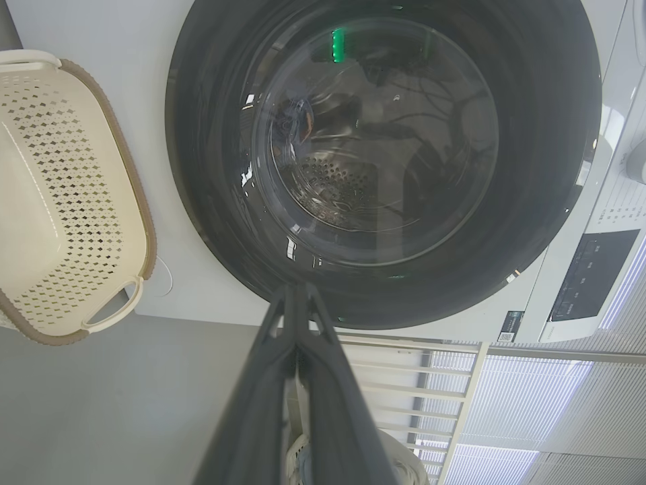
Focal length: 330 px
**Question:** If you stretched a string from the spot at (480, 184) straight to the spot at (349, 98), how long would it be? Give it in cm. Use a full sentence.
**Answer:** distance from the spot at (480, 184) to the spot at (349, 98) is roughly 17.3 centimetres

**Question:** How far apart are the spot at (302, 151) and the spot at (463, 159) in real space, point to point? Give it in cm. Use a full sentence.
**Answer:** The real-world distance between the spot at (302, 151) and the spot at (463, 159) is approximately 18.0 centimetres.

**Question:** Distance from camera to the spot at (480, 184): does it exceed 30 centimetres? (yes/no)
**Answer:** Yes.

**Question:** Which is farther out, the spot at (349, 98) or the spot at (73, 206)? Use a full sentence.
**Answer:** Comparing the spot at (73, 206) and the spot at (349, 98), the more distant object is the spot at (73, 206).

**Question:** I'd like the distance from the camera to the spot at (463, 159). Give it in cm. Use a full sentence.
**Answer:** From the viewpoint of this photo, the spot at (463, 159) is 36.0 centimetres away.

